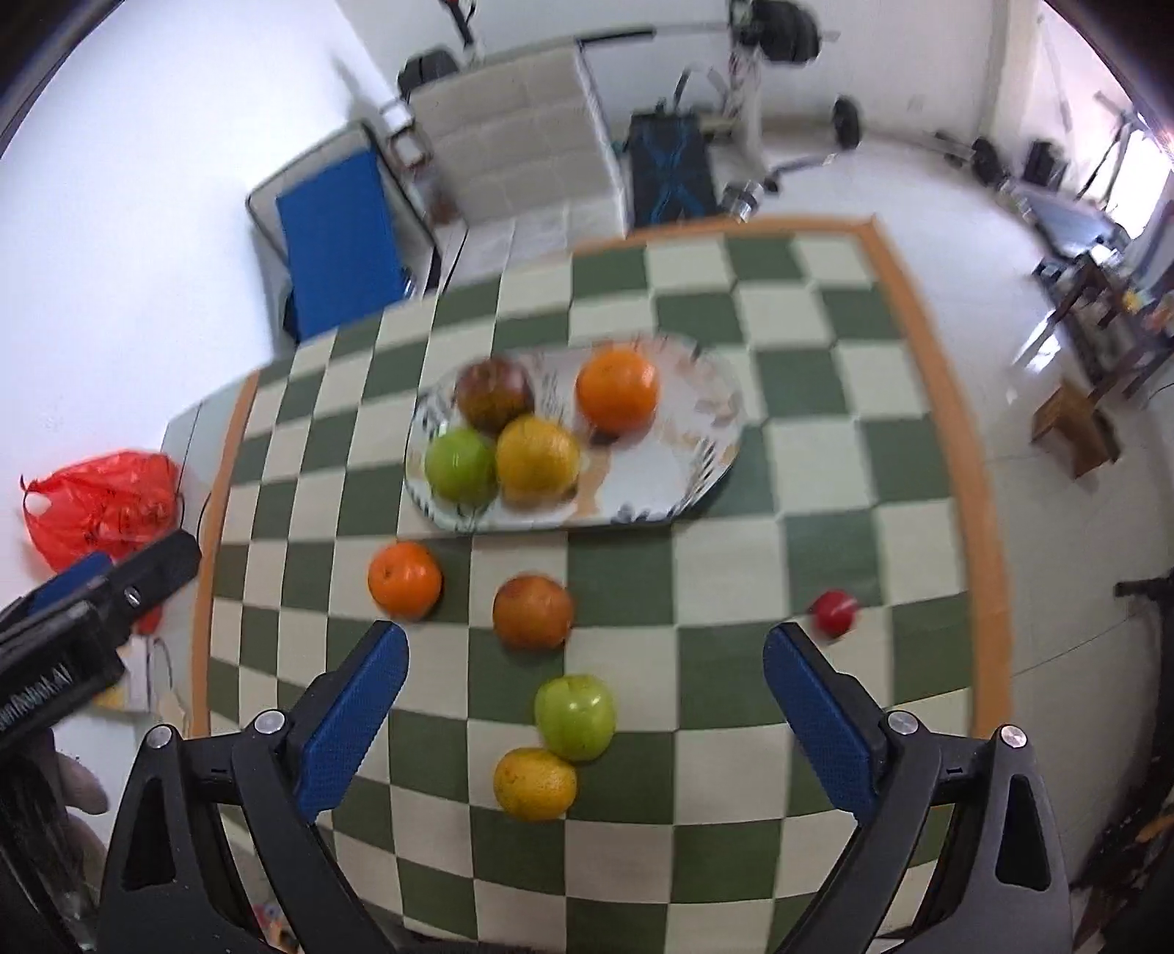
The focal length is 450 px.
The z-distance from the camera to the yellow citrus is 9.7 inches.
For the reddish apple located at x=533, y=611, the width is 2.2 inches.
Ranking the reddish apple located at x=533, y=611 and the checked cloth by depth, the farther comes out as the checked cloth.
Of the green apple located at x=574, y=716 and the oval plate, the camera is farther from the oval plate.
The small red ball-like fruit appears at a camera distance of 10.4 inches.
